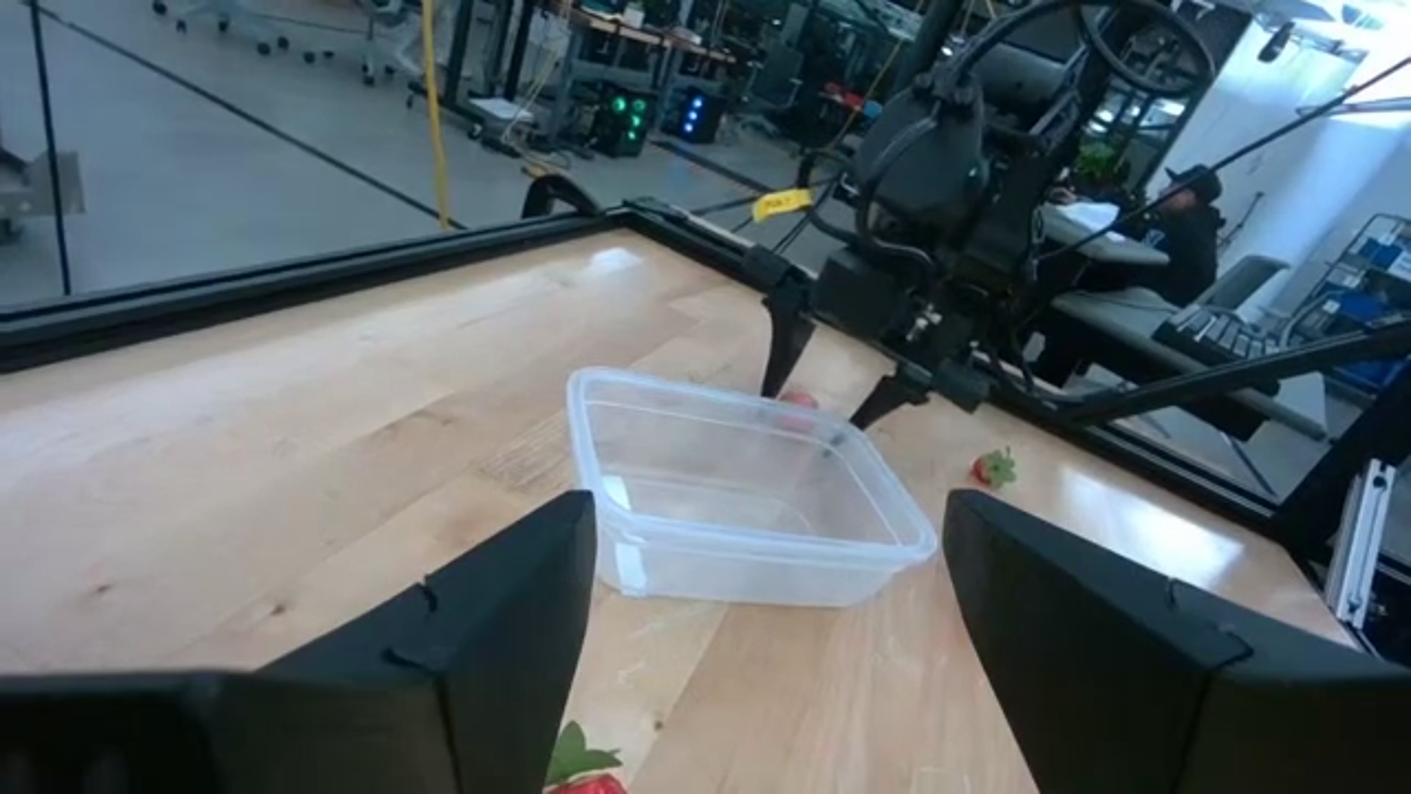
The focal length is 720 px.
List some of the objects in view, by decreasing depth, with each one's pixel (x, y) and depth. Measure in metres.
1. grey office chair: [772, 84], 4.241 m
2. black computer tower: [622, 117], 3.920 m
3. red strawberry: [995, 468], 0.548 m
4. clear plastic container: [699, 492], 0.399 m

